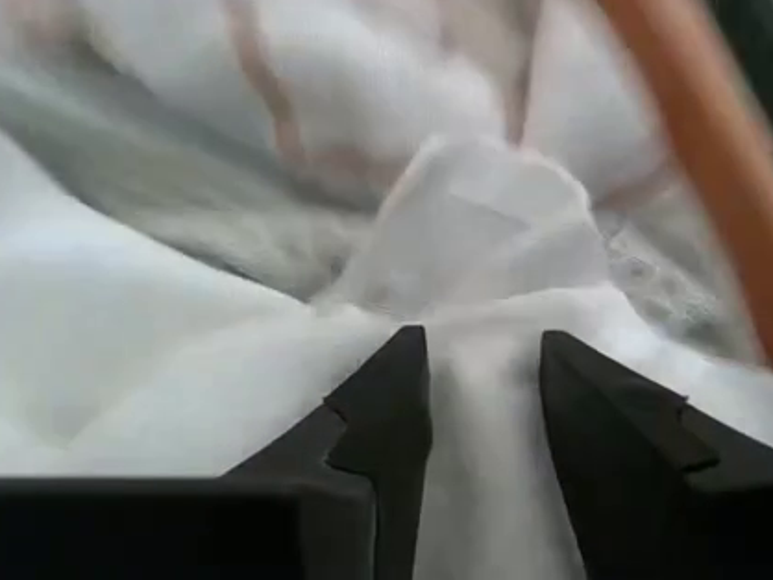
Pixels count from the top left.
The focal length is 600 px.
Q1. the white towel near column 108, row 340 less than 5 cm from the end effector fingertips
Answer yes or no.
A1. no

